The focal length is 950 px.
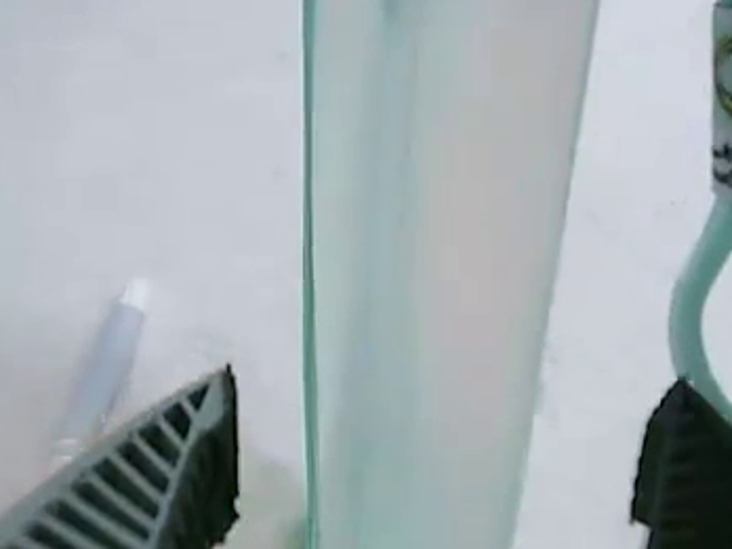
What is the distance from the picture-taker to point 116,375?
1.138ft

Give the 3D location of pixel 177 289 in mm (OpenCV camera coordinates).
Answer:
(-75, 6, 373)

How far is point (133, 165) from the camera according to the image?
0.42 metres

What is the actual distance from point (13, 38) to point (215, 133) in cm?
13.6

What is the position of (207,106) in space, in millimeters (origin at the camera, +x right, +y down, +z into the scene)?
(-75, -80, 444)

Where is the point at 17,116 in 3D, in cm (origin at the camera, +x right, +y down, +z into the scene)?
(-16.7, -7.5, 44.2)

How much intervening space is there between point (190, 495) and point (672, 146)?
0.36 m

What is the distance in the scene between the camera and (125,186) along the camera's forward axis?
0.41 m

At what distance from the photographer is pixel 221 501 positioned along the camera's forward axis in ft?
0.38

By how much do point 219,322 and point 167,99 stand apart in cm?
13.9

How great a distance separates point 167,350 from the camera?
13.93 inches

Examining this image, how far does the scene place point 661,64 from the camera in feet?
1.50

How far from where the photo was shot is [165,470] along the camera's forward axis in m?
0.11

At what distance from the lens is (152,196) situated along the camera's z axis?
1.331 ft

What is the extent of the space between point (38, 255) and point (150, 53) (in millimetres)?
136

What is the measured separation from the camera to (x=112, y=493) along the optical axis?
0.10 meters
